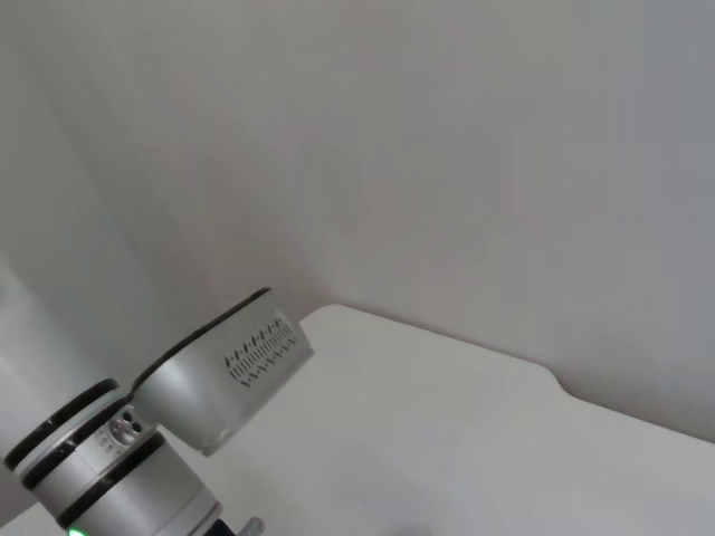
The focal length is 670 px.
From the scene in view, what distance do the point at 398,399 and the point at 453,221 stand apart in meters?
0.193

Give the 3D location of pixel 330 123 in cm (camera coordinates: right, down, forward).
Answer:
(-3.4, -14.2, 65.8)

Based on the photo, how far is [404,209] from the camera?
0.648 meters

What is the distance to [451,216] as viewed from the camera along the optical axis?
23.41 inches

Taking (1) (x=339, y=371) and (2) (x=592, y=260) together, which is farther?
(1) (x=339, y=371)

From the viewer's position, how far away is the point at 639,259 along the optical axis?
466 millimetres

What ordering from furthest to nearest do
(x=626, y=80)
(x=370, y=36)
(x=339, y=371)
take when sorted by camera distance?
1. (x=339, y=371)
2. (x=370, y=36)
3. (x=626, y=80)

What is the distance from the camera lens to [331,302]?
2.918 ft

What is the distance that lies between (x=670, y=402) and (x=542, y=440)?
10.1 centimetres

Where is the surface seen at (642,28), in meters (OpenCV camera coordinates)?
(0.155, -0.134, 0.380)

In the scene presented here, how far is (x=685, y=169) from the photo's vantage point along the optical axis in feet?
1.327

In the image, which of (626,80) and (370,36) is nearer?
(626,80)

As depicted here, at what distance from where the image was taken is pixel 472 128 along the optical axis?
20.35 inches

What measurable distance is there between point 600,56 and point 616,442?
0.282 m

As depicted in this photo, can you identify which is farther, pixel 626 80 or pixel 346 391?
pixel 346 391

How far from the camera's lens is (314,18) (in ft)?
1.975

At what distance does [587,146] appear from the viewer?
0.447 m

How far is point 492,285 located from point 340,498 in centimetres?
22.8

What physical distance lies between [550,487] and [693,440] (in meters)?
0.106

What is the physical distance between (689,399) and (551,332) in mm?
119

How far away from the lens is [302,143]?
719 millimetres

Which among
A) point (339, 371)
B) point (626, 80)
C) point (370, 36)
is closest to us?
point (626, 80)

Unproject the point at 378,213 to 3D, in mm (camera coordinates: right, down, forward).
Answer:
(13, -57, 692)
